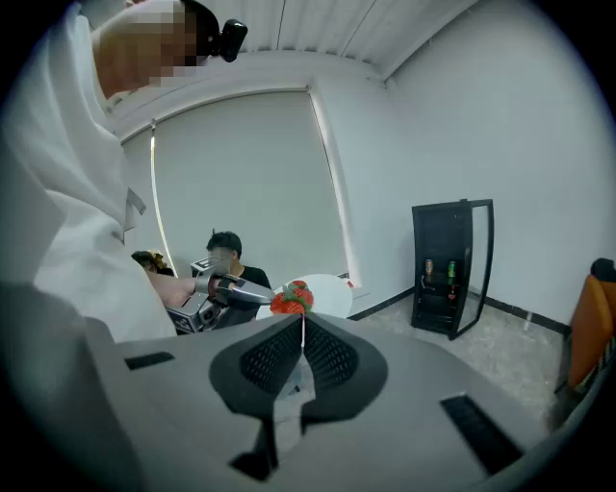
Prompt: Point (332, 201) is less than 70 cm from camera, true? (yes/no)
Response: no

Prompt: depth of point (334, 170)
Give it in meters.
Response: That's 1.280 m.

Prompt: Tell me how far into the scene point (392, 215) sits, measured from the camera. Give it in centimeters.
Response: 134.7 cm, roughly.

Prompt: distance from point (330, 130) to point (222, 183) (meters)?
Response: Straight line: 1.086 m.

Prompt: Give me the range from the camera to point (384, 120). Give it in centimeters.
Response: It's about 122.1 cm away.

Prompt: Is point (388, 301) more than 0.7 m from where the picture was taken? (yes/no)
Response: yes

